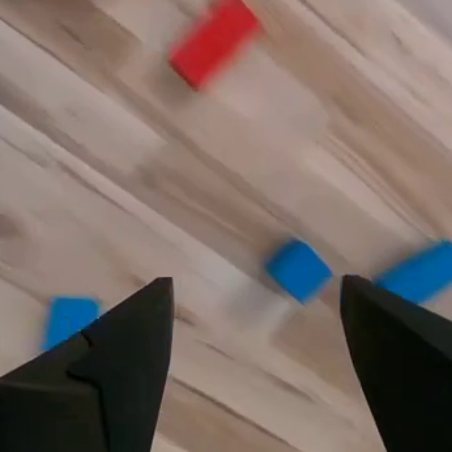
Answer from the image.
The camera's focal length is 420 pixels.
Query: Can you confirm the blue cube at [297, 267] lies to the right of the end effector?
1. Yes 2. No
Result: 1
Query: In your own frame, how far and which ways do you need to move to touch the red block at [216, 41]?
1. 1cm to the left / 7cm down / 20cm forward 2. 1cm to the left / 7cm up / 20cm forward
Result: 2
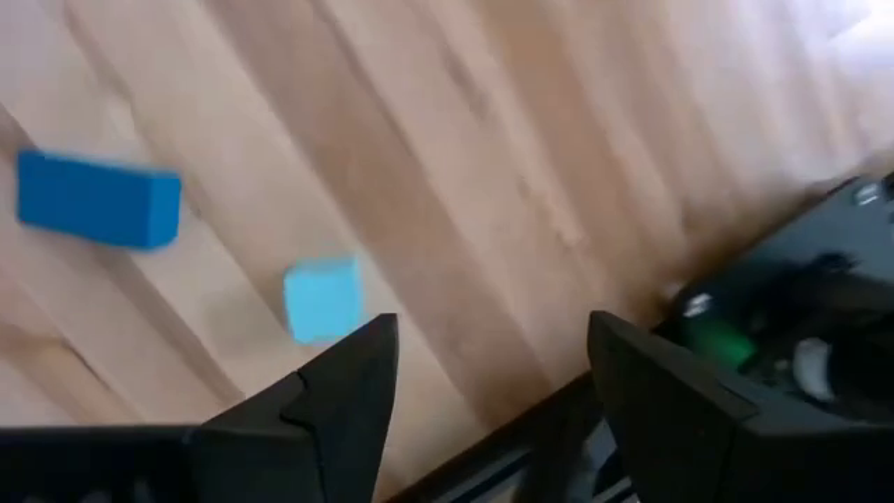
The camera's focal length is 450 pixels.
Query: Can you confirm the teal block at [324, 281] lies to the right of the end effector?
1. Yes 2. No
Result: 2
